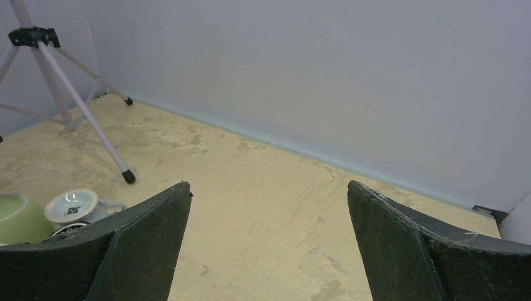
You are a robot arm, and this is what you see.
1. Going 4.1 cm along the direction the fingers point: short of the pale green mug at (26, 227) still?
Yes.
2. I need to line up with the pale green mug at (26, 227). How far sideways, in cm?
Left: 33.5 cm.
